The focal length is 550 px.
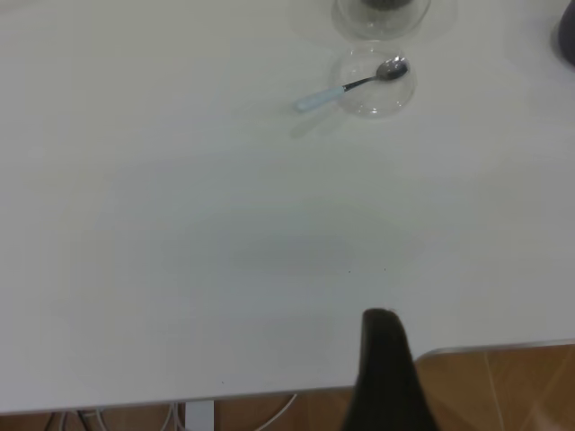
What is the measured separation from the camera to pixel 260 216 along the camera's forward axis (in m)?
0.52

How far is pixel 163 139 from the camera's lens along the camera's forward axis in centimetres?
55.4

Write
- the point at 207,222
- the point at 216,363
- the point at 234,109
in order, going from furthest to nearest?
the point at 234,109 > the point at 207,222 > the point at 216,363

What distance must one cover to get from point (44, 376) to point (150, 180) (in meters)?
0.20

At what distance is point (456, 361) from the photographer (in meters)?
1.22

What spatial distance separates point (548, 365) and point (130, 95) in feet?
3.50

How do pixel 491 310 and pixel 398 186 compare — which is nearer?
pixel 491 310

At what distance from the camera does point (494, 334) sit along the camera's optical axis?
0.47 meters

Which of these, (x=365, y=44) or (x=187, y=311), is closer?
(x=187, y=311)

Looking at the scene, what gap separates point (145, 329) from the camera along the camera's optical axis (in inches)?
18.60

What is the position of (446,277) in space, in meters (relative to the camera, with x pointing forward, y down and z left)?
(0.489, 0.050, -0.136)

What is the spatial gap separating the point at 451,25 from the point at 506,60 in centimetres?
7.2

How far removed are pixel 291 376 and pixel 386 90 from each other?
0.31 meters

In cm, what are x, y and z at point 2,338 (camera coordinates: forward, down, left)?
(47.1, 9.9, 24.7)

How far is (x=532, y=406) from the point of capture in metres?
1.18

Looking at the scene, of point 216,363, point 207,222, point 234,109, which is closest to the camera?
point 216,363

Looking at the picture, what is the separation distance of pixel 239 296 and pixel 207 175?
0.13 meters

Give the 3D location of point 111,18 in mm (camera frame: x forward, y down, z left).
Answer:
(623, -229, 204)

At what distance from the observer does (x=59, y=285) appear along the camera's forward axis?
1.607 ft

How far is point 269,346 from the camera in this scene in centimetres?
46.5

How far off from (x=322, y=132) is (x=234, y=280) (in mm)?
178

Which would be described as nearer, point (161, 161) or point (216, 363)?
point (216, 363)

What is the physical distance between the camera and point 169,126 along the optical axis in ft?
1.84
